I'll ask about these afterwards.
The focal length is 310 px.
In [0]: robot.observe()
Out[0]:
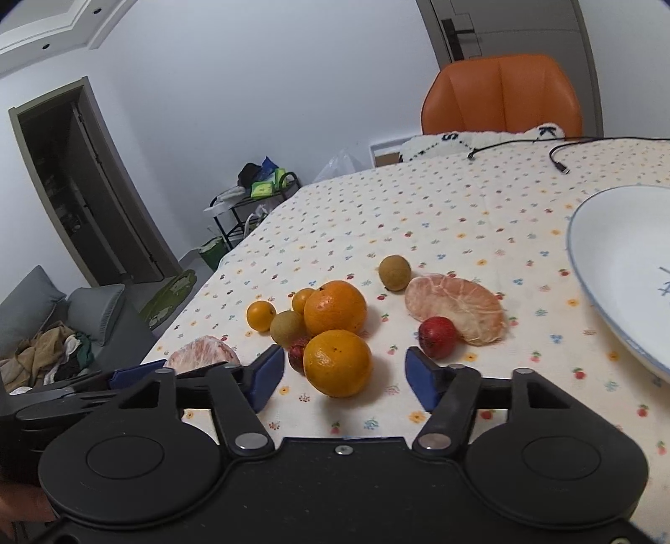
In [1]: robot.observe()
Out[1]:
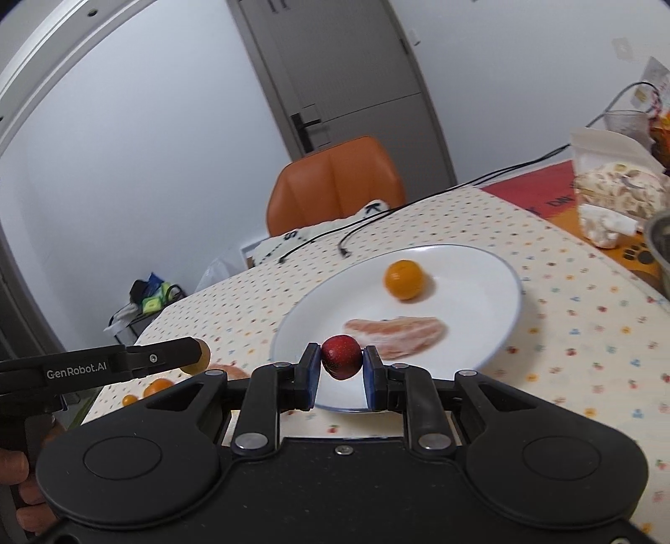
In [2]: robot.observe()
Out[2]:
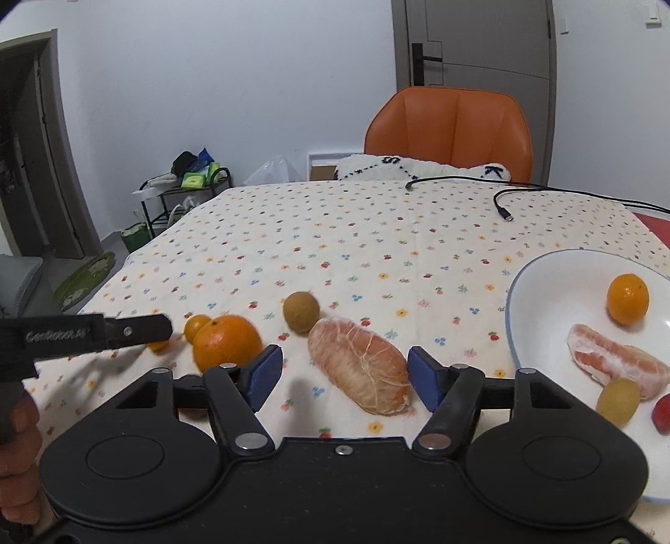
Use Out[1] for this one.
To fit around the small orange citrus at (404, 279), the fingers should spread 3.9 cm.
